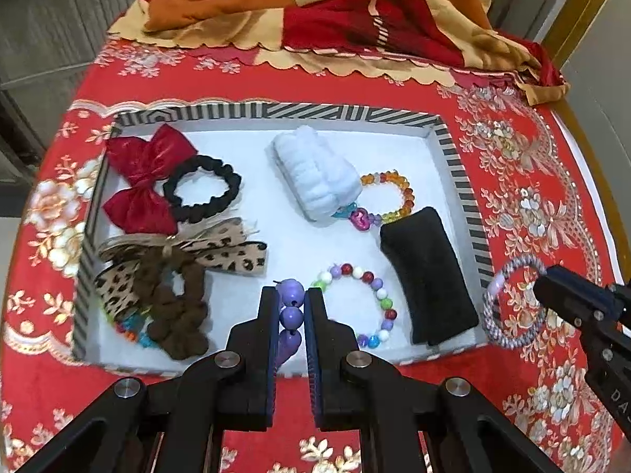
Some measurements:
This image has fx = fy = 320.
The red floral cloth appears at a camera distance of 31.7 centimetres.
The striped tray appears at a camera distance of 29.2 centimetres.
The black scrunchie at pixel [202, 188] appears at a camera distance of 28.1 centimetres.
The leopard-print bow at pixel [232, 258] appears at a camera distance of 24.3 centimetres.
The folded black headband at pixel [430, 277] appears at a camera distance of 23.1 centimetres.
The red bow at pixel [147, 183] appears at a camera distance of 26.0 centimetres.
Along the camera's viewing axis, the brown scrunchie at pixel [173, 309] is 20.8 centimetres out.
